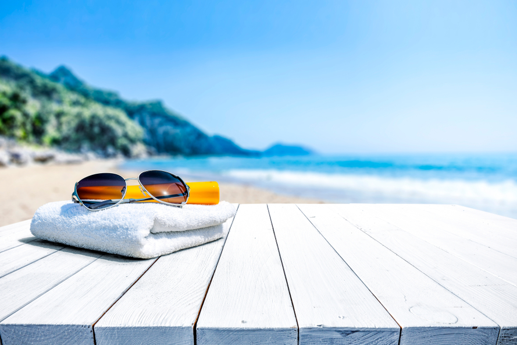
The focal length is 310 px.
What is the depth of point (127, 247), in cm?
31.8
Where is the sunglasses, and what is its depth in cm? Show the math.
Location: (117, 189)
Edge pixels: (72, 194), (188, 187)
Size in pixels = sqrt((188 - 72)^2 + (194 - 187)^2) = 116 px
Actual size: about 13.9 cm
Depth = focal length * actual size / size in pixels = 310 * 13.9 / 116 = 37.1 cm
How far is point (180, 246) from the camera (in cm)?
34.6
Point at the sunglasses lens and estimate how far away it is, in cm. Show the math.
Location: (100, 190)
Edge pixels: (77, 193), (125, 186)
Size in pixels = sqrt((125 - 77)^2 + (193 - 186)^2) = 49 px
Actual size: about 5.8 cm
Depth = focal length * actual size / size in pixels = 310 * 5.8 / 49 = 36.7 cm
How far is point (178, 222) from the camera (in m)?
0.341
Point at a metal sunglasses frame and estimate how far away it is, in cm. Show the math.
Location: (130, 200)
Edge pixels: (72, 200), (188, 187)
Size in pixels = sqrt((188 - 72)^2 + (200 - 187)^2) = 117 px
Actual size: about 13.8 cm
Depth = focal length * actual size / size in pixels = 310 * 13.8 / 117 = 36.6 cm
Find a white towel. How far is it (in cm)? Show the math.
Location: (133, 226)
Edge pixels: (30, 226), (227, 226)
Size in pixels = 227 - 30 = 197 px
Actual size: about 21.5 cm
Depth = focal length * actual size / size in pixels = 310 * 21.5 / 197 = 33.8 cm
